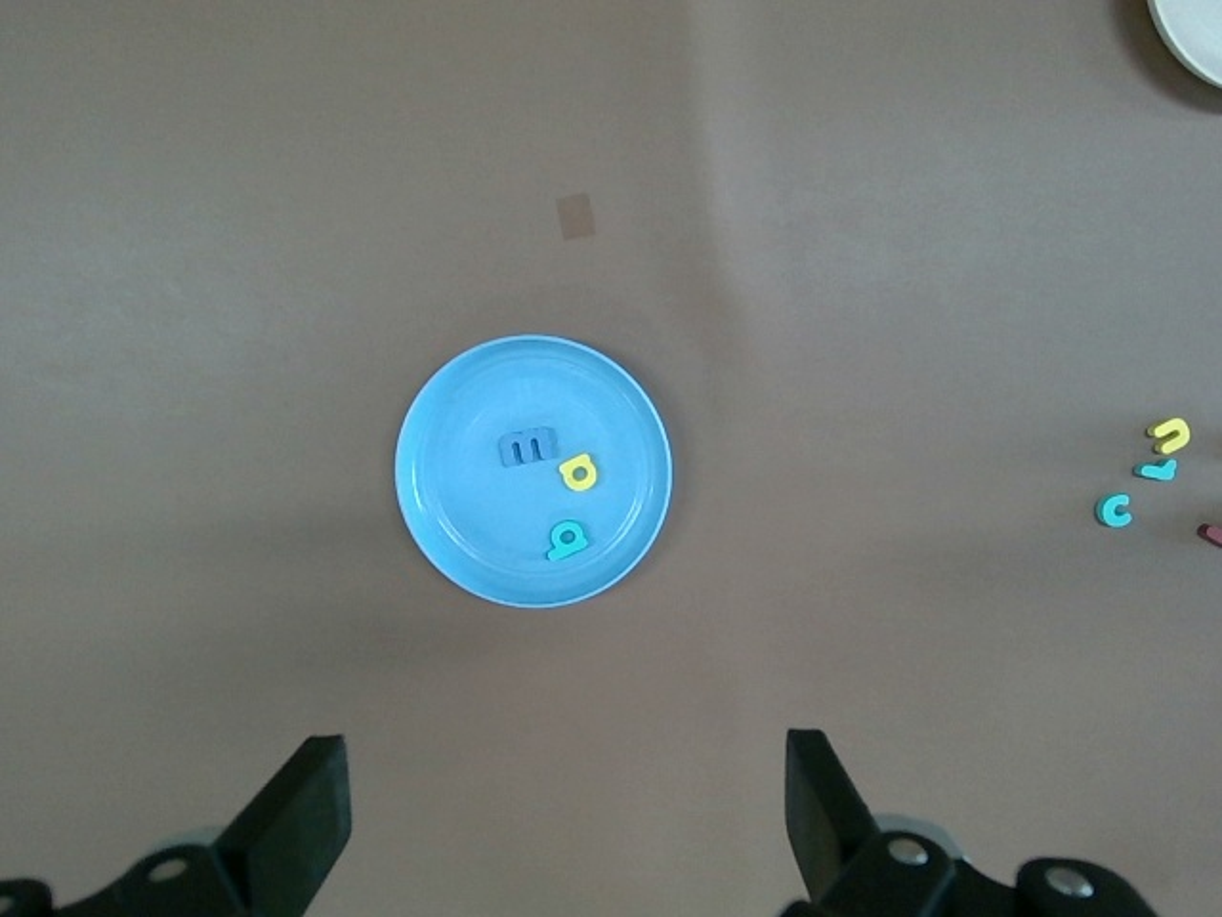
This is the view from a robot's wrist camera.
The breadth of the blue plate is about 198 millimetres.
